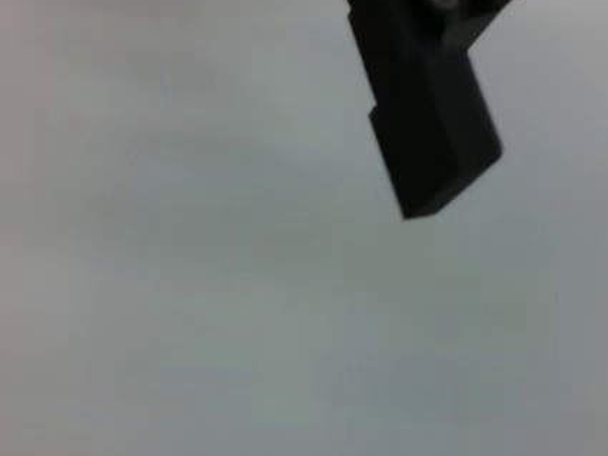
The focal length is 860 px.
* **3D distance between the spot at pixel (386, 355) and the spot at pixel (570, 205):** 3.3 in.
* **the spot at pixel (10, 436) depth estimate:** 8.8 in.
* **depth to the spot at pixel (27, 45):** 11.0 in.
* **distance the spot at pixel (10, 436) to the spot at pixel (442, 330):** 4.8 in.
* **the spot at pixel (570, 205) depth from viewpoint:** 11.0 in.
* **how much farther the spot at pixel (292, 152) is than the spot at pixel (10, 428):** 2.0 in.
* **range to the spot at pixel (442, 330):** 9.9 in.
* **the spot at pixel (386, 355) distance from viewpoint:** 9.7 in.
